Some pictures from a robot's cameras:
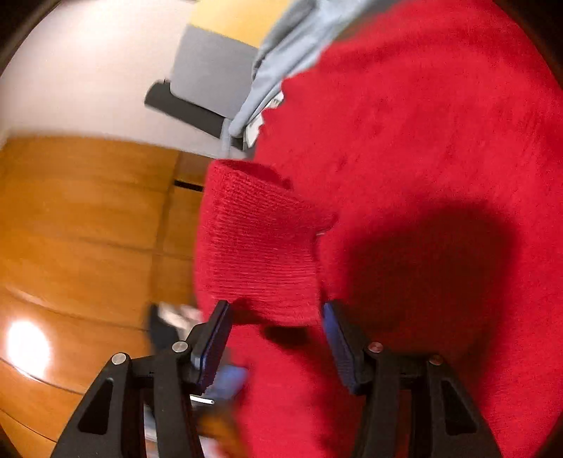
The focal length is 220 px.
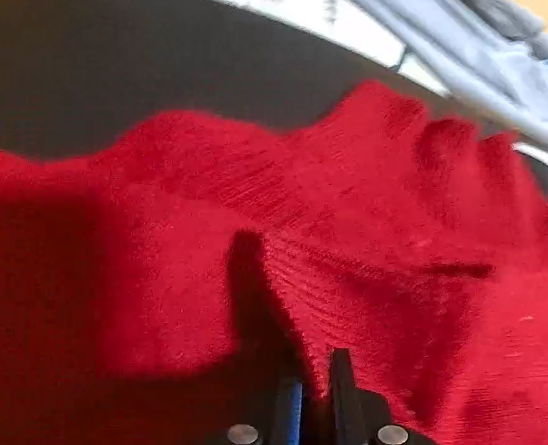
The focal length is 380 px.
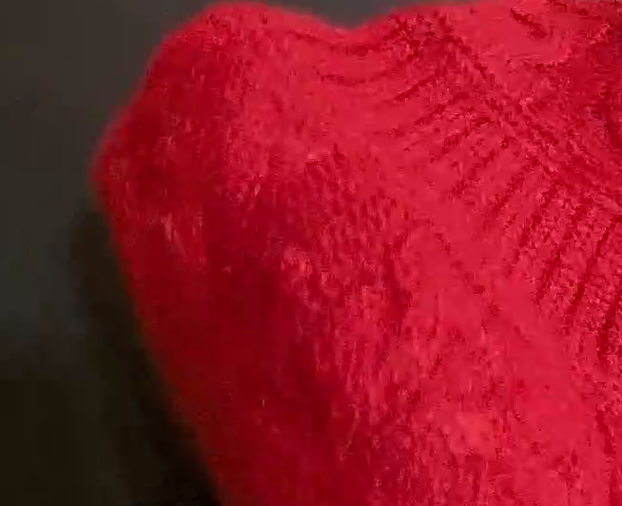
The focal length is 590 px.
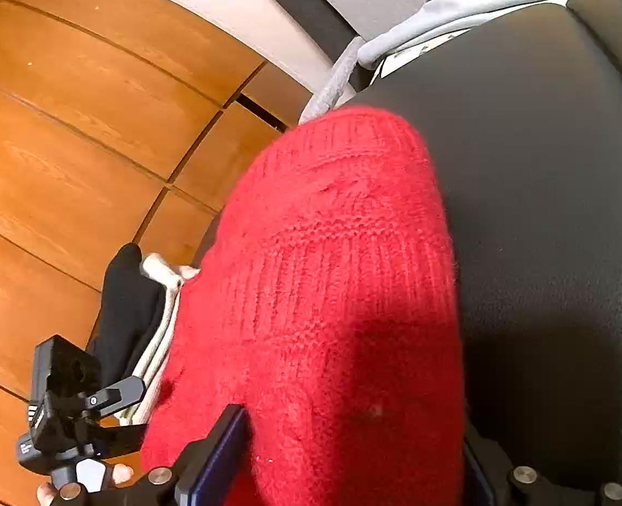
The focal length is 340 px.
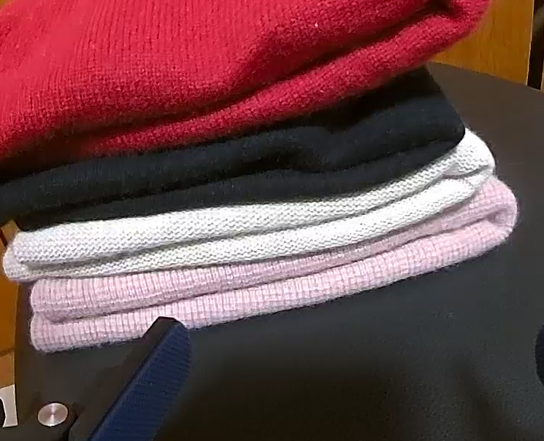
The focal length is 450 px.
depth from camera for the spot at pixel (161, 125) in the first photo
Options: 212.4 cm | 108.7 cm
108.7 cm

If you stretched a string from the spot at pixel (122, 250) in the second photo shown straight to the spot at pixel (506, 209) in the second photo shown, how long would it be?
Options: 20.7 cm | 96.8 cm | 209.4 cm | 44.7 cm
20.7 cm

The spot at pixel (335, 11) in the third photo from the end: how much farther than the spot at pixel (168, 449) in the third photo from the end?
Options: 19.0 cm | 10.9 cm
10.9 cm

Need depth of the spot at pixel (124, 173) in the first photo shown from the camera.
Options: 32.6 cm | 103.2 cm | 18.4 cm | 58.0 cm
103.2 cm

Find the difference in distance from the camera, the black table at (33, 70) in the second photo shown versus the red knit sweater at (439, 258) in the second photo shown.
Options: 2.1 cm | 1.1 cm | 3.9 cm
3.9 cm

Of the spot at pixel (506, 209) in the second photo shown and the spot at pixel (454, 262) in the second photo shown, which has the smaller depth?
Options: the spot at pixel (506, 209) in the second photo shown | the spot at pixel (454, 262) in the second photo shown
the spot at pixel (454, 262) in the second photo shown

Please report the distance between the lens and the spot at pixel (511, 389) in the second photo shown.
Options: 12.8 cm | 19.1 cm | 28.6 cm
12.8 cm

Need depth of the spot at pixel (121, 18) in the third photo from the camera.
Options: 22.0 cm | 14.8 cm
22.0 cm

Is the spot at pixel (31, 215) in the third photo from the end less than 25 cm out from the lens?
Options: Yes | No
Yes

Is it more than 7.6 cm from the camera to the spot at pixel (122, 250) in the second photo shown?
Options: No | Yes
Yes

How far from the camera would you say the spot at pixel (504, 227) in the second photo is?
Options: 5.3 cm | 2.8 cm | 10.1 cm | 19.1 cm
19.1 cm

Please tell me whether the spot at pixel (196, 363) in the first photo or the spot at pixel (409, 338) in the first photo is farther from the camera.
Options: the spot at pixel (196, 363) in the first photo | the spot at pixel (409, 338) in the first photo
the spot at pixel (409, 338) in the first photo

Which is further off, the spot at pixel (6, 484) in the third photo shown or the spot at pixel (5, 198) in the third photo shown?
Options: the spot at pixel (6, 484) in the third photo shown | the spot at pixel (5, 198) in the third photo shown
the spot at pixel (5, 198) in the third photo shown

